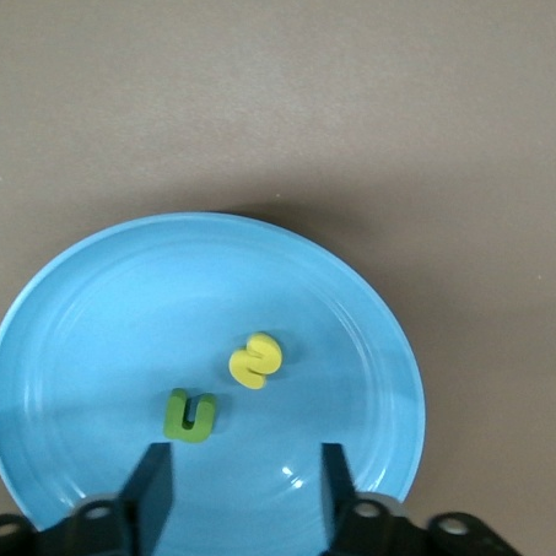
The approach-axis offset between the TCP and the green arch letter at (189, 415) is 66 mm.
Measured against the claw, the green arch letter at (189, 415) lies left.
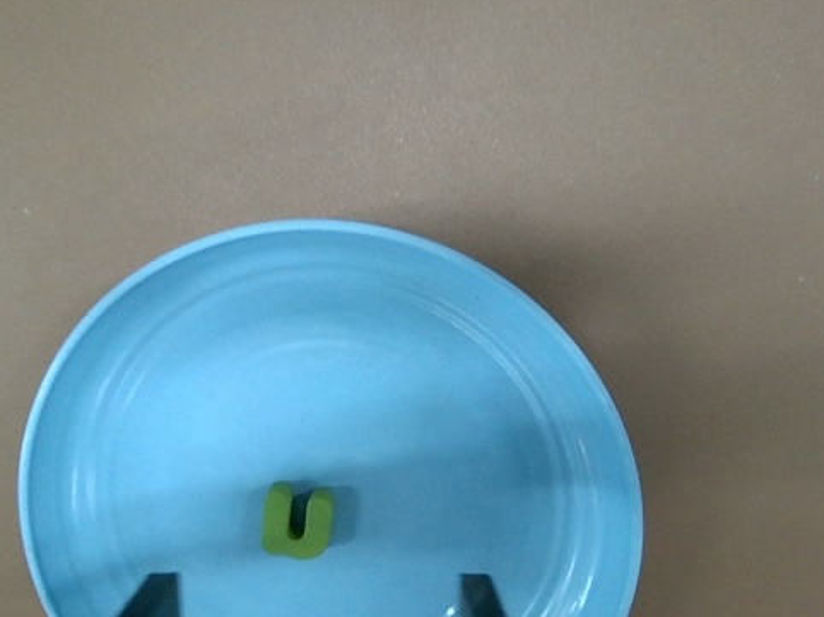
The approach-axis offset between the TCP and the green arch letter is 63 mm.
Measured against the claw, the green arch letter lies left.
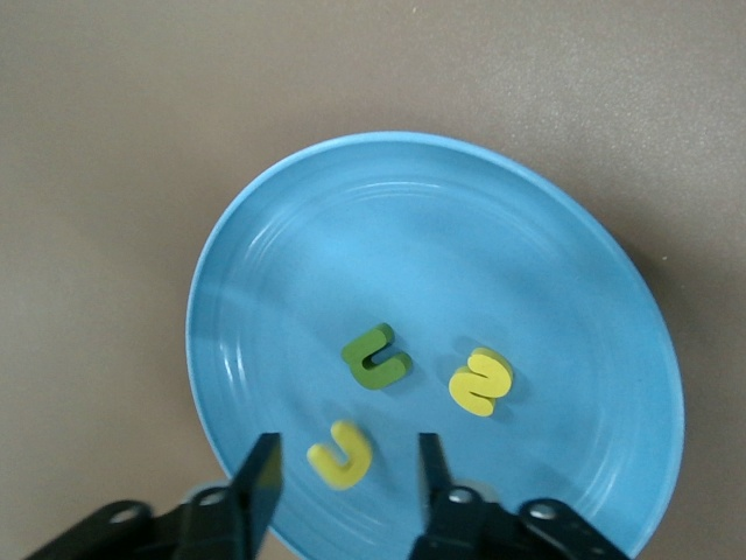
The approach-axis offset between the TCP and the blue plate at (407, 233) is 17 mm.
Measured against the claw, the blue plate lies right.
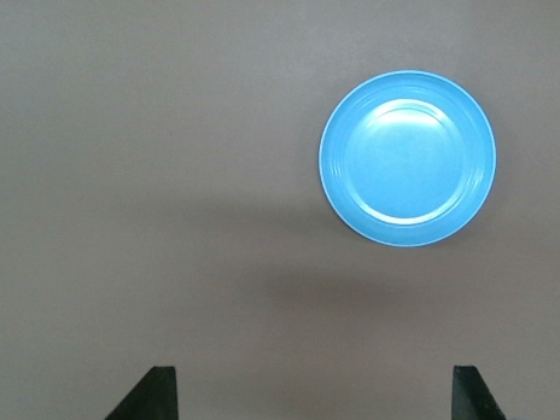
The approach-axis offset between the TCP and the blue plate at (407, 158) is 386 mm.
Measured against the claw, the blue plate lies right.
